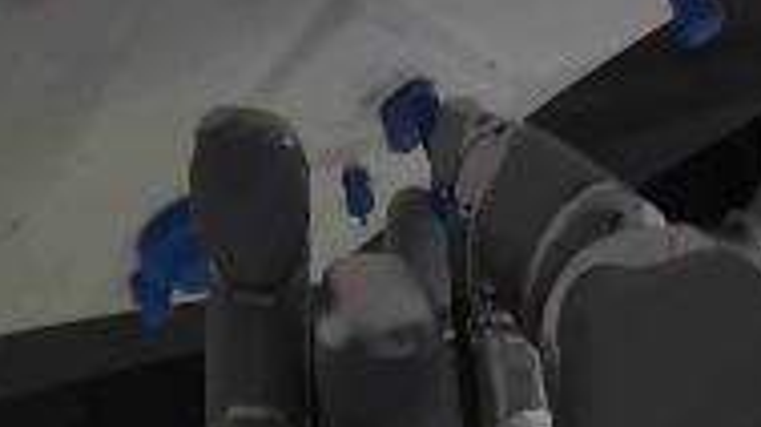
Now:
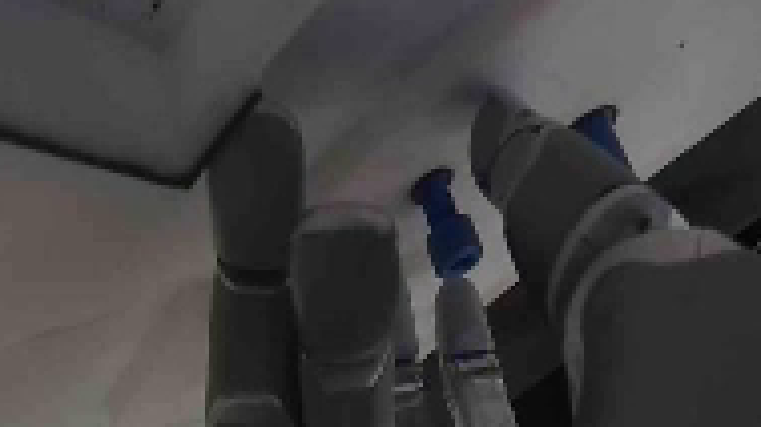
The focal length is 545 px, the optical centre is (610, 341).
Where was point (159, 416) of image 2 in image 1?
[304, 99]
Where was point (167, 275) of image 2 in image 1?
out of view
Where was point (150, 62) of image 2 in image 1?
out of view
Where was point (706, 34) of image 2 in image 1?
out of view
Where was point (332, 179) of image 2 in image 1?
out of view
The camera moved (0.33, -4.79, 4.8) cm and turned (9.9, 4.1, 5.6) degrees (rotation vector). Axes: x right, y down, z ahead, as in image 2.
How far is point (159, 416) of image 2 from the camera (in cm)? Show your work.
In image 1: (304, 99)
Lens distortion: too large to triangulate
Depth by eye ≈ 13.0 cm
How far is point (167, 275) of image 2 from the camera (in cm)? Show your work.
In image 1: out of view, so can't triangulate
Depth by eye ≈ 9.3 cm
